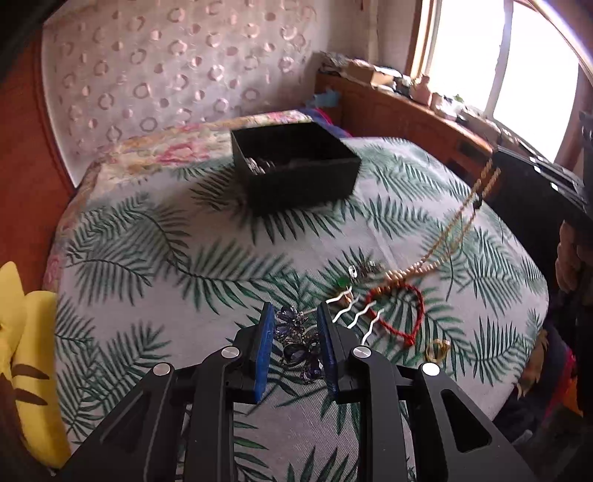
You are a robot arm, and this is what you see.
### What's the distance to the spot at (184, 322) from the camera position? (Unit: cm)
I'd say 16.5 centimeters.

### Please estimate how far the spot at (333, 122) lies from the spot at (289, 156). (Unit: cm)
About 172.0 centimeters, straight-line.

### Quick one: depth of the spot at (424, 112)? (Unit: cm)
Its depth is about 105.1 centimeters.

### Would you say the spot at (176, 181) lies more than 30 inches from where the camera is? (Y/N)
N.

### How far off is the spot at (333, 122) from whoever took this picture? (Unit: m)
Looks like 1.704 meters.

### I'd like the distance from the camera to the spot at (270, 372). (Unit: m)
It's about 0.148 meters away.

